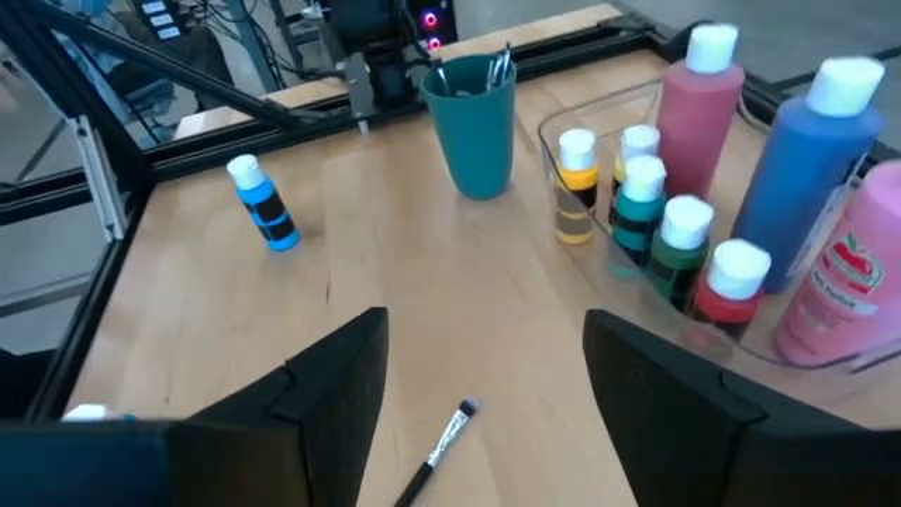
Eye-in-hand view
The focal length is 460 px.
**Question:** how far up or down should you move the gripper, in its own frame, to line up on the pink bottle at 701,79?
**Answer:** up by 5.6 cm

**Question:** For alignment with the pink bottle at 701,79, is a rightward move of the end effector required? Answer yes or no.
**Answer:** yes

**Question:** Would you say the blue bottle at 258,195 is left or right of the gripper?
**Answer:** left

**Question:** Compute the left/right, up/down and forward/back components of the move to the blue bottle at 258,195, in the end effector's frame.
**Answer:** left by 18.7 cm, then down by 4.5 cm, then forward by 31.8 cm

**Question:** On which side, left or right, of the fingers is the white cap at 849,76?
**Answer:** right

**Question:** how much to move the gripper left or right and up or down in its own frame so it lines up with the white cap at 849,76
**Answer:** right by 20.1 cm, then up by 5.7 cm

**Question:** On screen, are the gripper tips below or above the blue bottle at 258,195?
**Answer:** below

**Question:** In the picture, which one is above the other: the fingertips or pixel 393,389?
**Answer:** the fingertips

